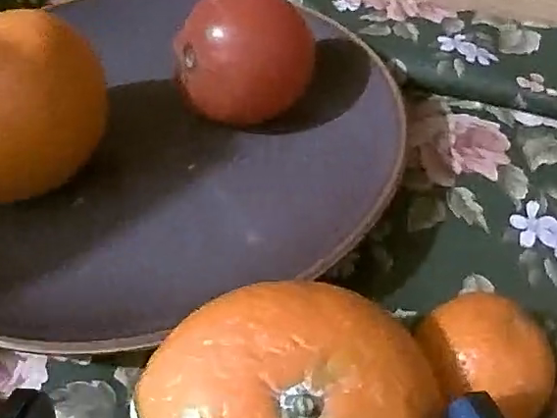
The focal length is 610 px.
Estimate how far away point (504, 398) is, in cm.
12.3
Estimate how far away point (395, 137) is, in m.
0.188
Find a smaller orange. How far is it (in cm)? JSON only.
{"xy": [480, 343], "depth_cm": 12.8}
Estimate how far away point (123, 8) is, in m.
0.260
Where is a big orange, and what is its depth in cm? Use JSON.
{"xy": [289, 410], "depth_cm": 10.1}
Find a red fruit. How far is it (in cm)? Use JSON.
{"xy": [245, 47], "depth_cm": 18.8}
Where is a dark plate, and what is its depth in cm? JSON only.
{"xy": [179, 211], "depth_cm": 19.1}
